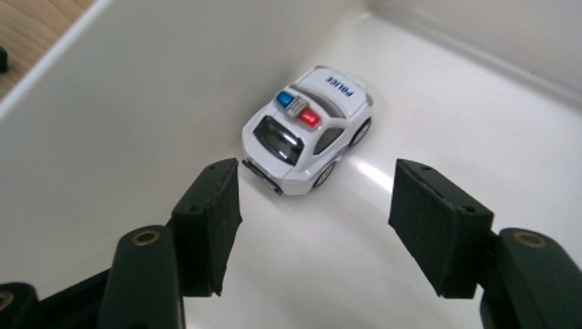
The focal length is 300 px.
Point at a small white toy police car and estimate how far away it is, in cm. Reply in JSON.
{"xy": [306, 128], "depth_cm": 11.7}
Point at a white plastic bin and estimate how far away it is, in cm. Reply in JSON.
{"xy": [129, 107], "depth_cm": 9.7}
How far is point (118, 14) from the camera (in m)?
0.08
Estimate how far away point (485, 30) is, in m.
0.14
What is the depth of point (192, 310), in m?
0.14
